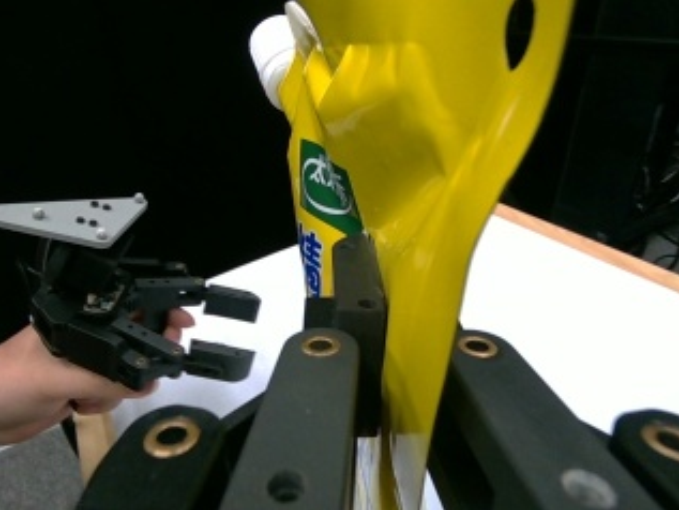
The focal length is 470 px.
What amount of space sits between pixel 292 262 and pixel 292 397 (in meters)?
0.511

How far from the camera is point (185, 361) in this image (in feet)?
0.923

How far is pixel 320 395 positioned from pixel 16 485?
1.338 m

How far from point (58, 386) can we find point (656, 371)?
0.432 m

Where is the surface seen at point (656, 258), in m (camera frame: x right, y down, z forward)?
(1.043, 0.011, 1.540)

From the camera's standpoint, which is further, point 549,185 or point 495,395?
point 549,185

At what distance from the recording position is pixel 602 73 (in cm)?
126.1

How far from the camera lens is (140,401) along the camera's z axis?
0.403 metres

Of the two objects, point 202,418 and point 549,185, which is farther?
point 549,185

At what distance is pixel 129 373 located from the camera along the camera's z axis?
0.263m

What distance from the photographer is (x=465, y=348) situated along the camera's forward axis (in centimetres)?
7.4

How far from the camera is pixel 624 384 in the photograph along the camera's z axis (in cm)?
36.2

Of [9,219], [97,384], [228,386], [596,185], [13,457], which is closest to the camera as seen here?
[9,219]

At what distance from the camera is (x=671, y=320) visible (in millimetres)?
416

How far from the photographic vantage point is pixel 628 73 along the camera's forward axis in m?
1.252

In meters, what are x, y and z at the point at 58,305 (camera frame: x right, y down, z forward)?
(-0.165, 0.030, 0.270)

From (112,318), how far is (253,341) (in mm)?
186
